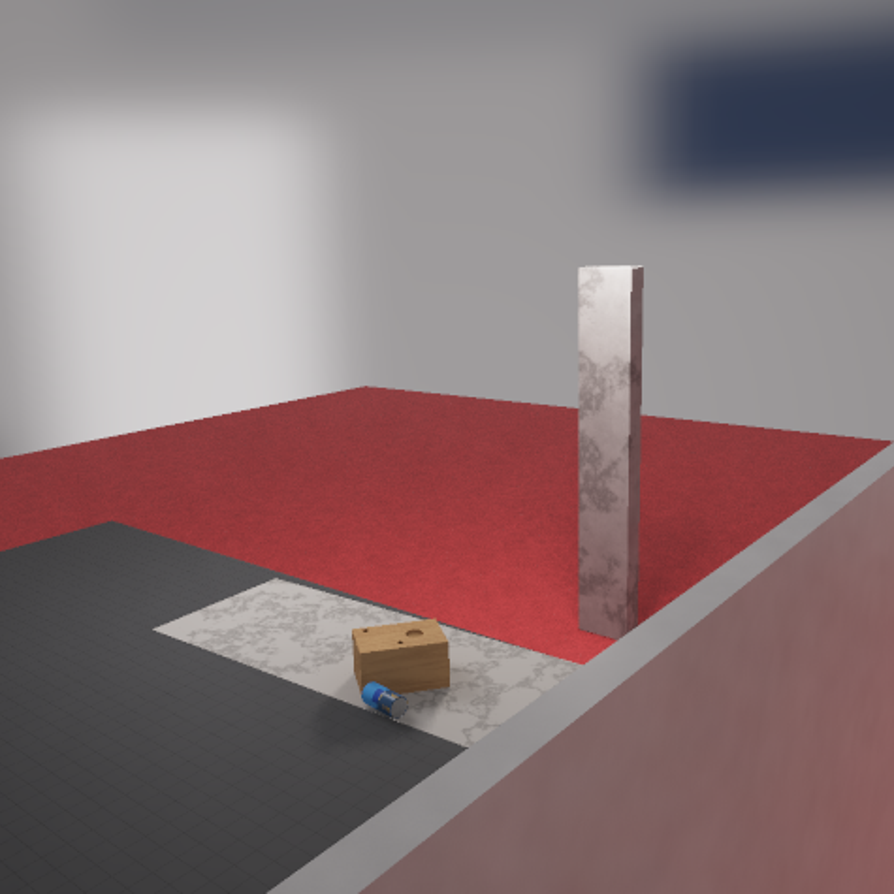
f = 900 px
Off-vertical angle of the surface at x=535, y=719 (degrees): 90 degrees
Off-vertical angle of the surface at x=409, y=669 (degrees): 0 degrees
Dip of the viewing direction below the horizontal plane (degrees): 13 degrees
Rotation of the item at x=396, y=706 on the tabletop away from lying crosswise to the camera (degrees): 46 degrees
